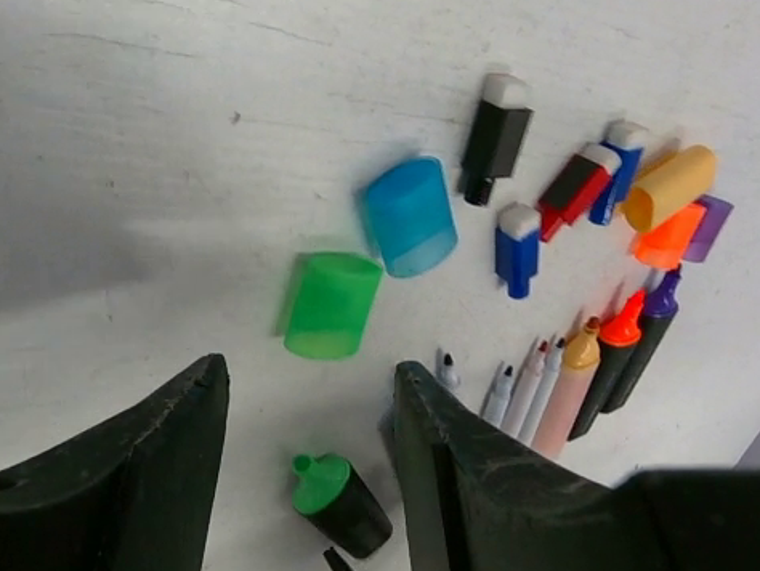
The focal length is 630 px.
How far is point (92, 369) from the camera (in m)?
0.17
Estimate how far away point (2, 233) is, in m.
0.14
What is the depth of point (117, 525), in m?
0.08
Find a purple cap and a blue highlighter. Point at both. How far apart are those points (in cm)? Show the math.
Purple cap: at (719, 209), depth ≈ 29.9 cm
Blue highlighter: at (626, 137), depth ≈ 23.4 cm
Offset across the image ≈ 7.8 cm
Depth offset = 29.9 − 23.4 = 6.5 cm
Straight-line distance = √(offset across the image² + depth offset²) = √(7.8² + 6.5²) = 10.2 cm
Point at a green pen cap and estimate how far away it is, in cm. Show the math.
Position in the image: (337, 287)
Opposite edges: (321, 357), (344, 254)
Size in pixels = √((344 − 321)² + (357 − 254)²) = 106 px
True size ≈ 3.3 cm
Distance = focal length × true size / size in pixels = 630 × 3.3 / 106 = 19.6 cm
